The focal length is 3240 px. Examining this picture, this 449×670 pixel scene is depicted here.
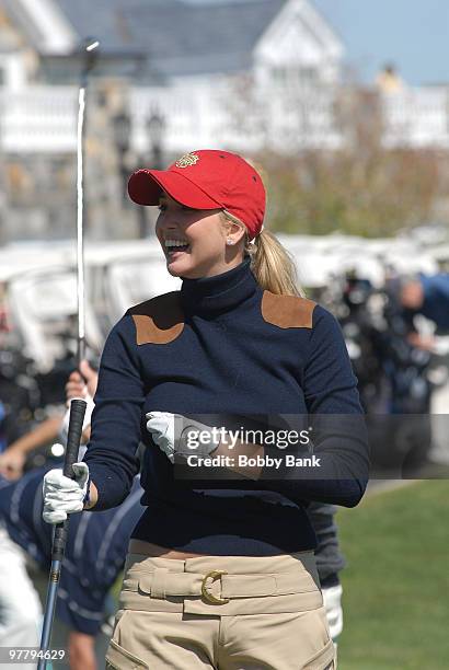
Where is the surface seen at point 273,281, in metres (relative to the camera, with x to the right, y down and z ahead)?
(0.10, -0.11, 6.73)

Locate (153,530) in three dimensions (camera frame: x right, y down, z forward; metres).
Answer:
(-0.14, 0.38, 6.34)

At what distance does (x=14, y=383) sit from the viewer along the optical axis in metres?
21.3

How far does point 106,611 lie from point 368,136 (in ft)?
170

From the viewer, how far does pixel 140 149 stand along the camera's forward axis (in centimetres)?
6644

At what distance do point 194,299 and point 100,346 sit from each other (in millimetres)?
17158

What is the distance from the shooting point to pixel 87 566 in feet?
33.7

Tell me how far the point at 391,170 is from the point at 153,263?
114 feet

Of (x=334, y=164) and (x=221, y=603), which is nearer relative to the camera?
(x=221, y=603)

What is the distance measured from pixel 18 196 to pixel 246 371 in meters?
63.1

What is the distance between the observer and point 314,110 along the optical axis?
63.5 m

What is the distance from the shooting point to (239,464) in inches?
243

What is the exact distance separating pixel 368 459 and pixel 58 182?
62498 millimetres

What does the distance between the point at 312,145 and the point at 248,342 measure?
55.3m

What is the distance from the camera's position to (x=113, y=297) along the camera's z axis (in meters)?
27.3

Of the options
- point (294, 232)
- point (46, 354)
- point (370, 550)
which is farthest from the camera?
point (294, 232)

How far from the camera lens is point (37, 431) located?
13.8m

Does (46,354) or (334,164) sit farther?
(334,164)

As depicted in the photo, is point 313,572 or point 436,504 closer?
point 313,572

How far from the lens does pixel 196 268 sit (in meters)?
6.49

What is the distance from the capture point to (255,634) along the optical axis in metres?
6.25

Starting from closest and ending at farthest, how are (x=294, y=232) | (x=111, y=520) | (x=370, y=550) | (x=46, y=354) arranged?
(x=111, y=520) < (x=370, y=550) < (x=46, y=354) < (x=294, y=232)

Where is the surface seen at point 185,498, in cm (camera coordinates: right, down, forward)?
(-7, 32, 625)
